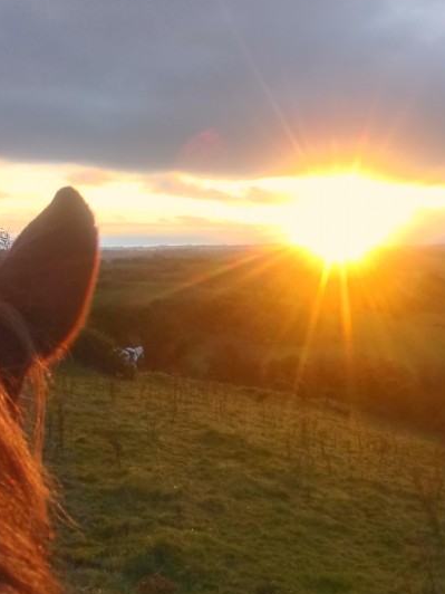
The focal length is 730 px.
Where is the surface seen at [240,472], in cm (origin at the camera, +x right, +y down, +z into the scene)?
(29, 273, 1182)

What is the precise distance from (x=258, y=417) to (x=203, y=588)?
10705 millimetres

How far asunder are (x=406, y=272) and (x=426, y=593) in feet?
211

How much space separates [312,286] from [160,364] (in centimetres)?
2563

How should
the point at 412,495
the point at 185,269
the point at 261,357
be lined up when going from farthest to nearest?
the point at 185,269 → the point at 261,357 → the point at 412,495

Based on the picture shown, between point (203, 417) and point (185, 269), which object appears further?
point (185, 269)

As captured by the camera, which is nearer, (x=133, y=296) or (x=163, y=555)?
(x=163, y=555)

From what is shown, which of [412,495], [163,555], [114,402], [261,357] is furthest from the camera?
[261,357]

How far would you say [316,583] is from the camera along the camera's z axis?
839cm

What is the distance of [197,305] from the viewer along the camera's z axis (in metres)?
34.9

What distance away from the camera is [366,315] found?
4822 cm

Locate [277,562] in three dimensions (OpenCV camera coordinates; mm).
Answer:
(629, 2971, 8599)

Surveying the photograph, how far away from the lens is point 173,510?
9.27 m

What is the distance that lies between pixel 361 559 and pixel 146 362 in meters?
20.7

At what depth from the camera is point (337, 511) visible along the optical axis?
36.5 feet

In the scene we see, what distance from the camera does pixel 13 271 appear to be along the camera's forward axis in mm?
1576

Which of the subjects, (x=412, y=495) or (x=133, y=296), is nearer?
(x=412, y=495)

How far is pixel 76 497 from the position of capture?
9.15 m

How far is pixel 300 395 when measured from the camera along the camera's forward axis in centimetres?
2573

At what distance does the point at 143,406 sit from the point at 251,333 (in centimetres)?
2022

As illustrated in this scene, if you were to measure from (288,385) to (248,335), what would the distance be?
7558 millimetres

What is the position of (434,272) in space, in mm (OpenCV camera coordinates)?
(19115, -2124, 65090)

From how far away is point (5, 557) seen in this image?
105 cm
